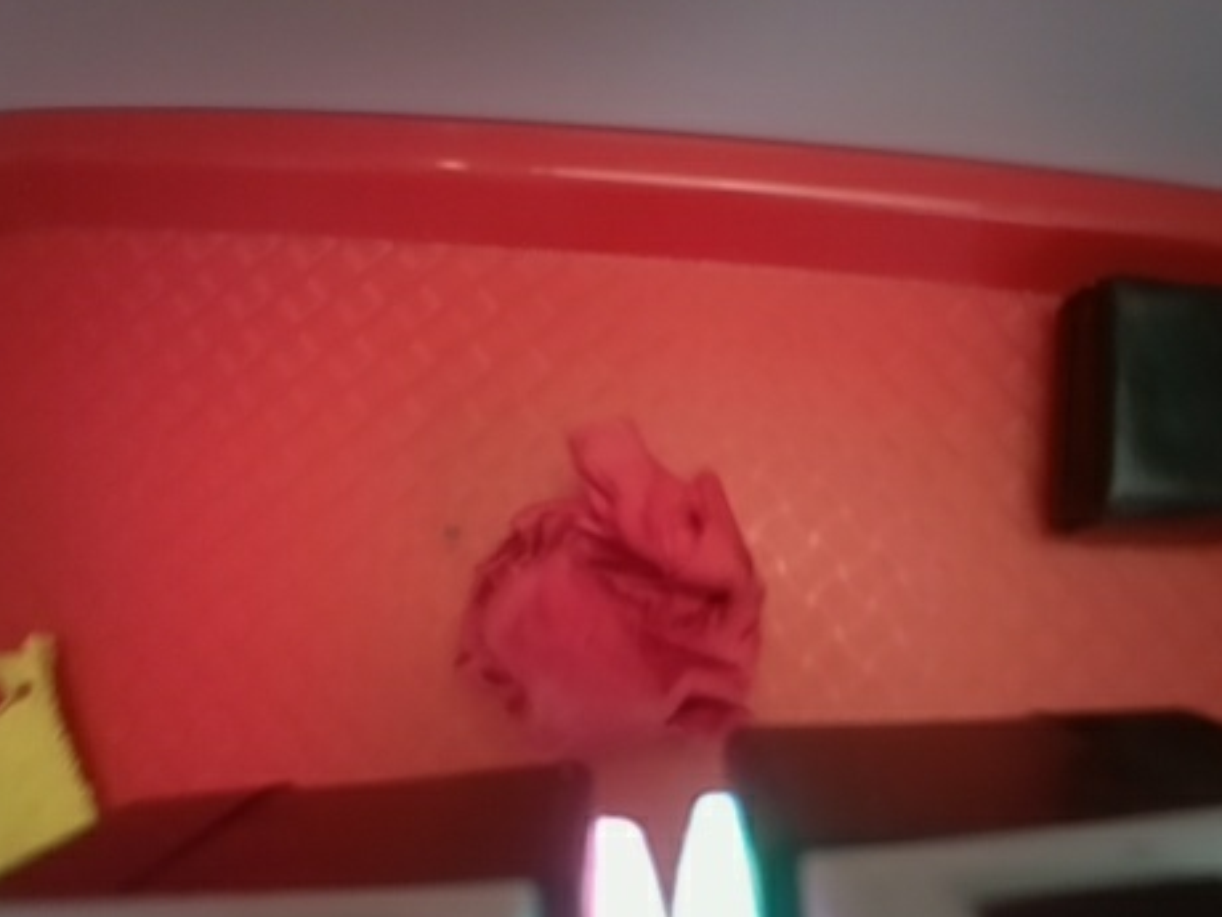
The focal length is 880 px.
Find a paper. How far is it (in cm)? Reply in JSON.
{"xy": [614, 612], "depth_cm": 16.7}
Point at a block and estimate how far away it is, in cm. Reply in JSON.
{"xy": [1186, 405], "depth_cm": 15.5}
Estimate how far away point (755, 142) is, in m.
0.169
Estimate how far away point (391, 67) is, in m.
0.160
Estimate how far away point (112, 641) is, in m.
0.169
